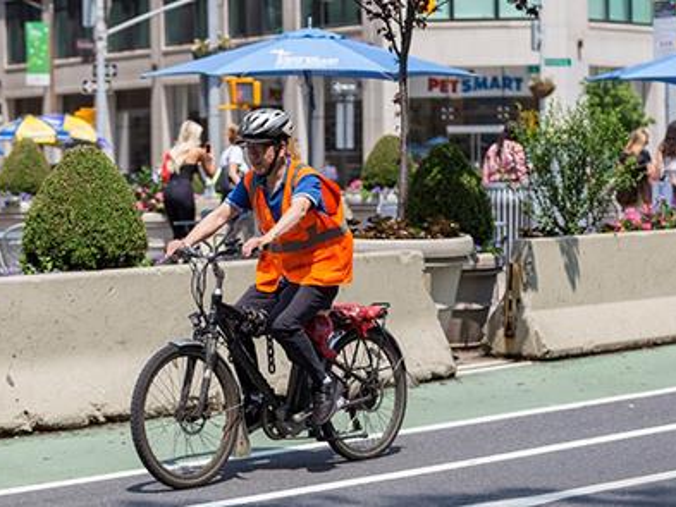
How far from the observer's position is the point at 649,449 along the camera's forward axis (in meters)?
10.1

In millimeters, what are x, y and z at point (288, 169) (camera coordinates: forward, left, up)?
(9459, 250, 422)

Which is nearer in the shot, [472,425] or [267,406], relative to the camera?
[267,406]

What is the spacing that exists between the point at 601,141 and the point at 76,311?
17.7ft

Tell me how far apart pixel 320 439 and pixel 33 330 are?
2.04 metres

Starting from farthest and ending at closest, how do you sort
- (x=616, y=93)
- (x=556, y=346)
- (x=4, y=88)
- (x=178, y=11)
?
(x=4, y=88), (x=178, y=11), (x=616, y=93), (x=556, y=346)

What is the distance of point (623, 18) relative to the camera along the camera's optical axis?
186 ft

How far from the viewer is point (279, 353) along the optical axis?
474 inches

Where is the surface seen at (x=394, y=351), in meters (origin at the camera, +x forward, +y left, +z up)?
(10.09, -0.30, -0.52)

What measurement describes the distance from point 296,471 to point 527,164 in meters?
6.26

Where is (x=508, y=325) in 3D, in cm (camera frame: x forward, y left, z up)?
(1420, -128, -54)

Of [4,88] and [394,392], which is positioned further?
[4,88]

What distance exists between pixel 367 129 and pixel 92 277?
141 feet

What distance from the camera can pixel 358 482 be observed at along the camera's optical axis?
9181 millimetres

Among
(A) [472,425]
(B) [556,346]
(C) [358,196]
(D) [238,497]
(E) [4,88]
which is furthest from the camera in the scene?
(E) [4,88]

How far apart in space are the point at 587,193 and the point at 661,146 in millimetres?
8846

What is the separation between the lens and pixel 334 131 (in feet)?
183

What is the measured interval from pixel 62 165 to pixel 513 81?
143 feet

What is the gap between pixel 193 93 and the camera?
6287 centimetres

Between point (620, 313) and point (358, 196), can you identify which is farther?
point (358, 196)

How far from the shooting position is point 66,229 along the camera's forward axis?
11737 mm

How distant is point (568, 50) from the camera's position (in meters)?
54.1

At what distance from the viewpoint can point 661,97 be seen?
187ft
